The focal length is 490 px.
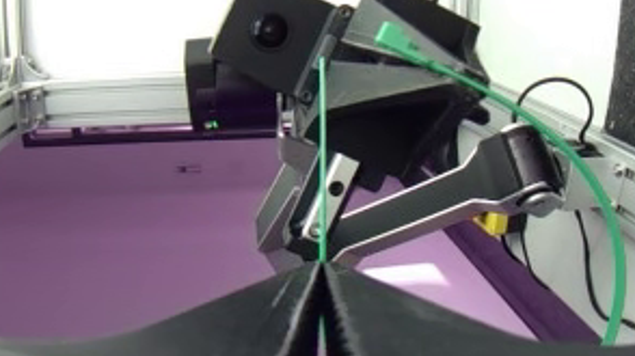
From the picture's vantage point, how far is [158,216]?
2.68m

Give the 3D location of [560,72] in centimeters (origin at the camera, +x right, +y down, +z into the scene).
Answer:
(31.3, -13.2, 56.7)

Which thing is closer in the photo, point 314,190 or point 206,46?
point 314,190

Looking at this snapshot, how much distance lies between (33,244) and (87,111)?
77.93 inches

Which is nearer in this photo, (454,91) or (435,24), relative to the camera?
(454,91)

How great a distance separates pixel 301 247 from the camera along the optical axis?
21.2 cm

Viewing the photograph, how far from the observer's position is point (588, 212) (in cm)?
52.3

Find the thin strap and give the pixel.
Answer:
[322, 147]

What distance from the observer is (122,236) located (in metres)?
2.46

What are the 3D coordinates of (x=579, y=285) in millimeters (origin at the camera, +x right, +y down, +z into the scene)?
(330, 142, 549)

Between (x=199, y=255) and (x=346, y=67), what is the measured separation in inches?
91.17

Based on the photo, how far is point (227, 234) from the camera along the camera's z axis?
255.9cm

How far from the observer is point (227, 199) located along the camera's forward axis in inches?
114.32

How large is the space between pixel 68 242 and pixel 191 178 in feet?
3.04

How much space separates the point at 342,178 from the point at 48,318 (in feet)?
6.79

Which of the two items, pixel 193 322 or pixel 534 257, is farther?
pixel 534 257

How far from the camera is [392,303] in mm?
75

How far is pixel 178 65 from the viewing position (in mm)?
747
